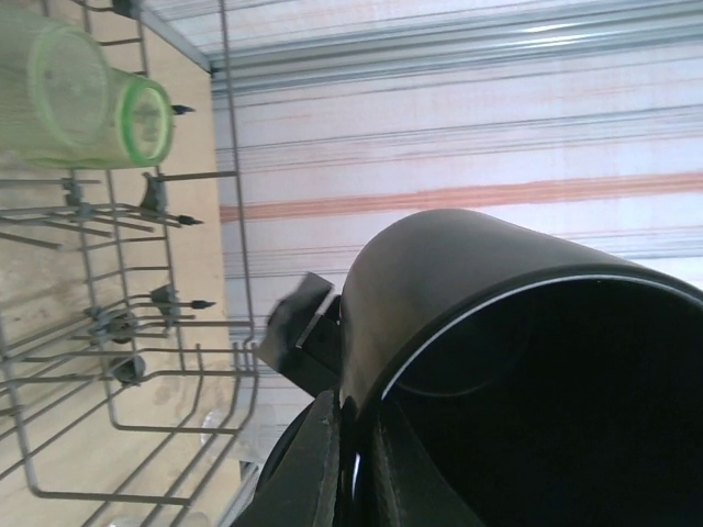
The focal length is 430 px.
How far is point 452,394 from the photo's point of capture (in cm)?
16.6

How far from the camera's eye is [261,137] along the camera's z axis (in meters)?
0.770

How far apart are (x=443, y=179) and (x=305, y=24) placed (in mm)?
329

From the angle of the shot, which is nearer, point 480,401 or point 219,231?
point 480,401

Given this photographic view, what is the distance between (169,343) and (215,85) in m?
0.461

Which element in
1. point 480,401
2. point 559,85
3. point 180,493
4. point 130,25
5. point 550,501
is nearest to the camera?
point 550,501

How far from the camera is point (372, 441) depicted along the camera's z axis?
75 millimetres

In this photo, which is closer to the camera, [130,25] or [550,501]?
[550,501]

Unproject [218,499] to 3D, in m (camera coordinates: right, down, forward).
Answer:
(-0.200, 0.369, 0.658)

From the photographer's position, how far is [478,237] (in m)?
0.100

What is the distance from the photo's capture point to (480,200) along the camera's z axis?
73.1cm

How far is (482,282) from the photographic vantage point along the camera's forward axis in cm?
7.4

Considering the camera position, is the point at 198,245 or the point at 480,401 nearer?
the point at 480,401

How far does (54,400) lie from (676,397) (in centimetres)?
44.0

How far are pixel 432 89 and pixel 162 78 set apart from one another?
0.425 metres

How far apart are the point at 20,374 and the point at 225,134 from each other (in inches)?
21.39

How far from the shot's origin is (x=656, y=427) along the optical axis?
0.359 feet

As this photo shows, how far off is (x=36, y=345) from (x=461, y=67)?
2.297ft

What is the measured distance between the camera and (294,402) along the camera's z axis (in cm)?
80.3

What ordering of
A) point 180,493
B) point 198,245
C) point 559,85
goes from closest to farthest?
point 180,493, point 198,245, point 559,85

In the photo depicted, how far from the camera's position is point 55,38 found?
19.6 centimetres

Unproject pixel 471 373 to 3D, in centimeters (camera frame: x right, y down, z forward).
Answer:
(4.8, 4.4, 16.6)

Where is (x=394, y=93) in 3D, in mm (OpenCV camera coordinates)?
(82, -286, 733)
